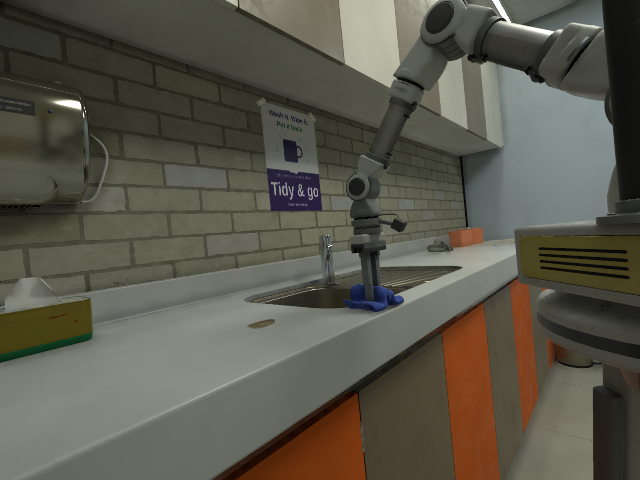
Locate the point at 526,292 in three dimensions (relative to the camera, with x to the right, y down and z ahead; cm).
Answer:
(117.8, 30.0, 193.8)

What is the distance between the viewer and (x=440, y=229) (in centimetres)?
263.5

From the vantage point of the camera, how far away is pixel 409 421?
2.731ft

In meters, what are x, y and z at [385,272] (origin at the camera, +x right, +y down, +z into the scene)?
(0.297, 0.147, 1.538)

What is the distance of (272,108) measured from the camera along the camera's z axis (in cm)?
139.3

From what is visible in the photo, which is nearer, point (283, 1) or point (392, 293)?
point (392, 293)

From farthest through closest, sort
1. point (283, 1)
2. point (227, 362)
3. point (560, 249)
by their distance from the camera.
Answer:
point (283, 1) → point (227, 362) → point (560, 249)

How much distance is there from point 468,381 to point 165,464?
1.06 metres

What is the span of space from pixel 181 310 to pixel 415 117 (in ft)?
5.16

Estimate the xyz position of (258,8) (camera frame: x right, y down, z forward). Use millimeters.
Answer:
(-162, -608, 893)

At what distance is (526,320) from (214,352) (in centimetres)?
189.6

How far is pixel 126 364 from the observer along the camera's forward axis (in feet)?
1.76

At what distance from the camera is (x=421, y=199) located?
2.41 metres

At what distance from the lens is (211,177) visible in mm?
1161

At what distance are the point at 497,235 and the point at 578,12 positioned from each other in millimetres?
1716

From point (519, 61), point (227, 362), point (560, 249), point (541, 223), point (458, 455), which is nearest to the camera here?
point (560, 249)

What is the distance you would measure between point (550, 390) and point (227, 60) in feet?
8.14

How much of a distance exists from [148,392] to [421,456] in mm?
744

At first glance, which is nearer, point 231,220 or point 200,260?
point 200,260

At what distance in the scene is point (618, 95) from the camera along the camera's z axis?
1.032 ft

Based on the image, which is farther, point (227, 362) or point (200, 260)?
point (200, 260)

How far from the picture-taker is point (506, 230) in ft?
9.45

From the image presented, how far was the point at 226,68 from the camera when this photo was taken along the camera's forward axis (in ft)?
3.84
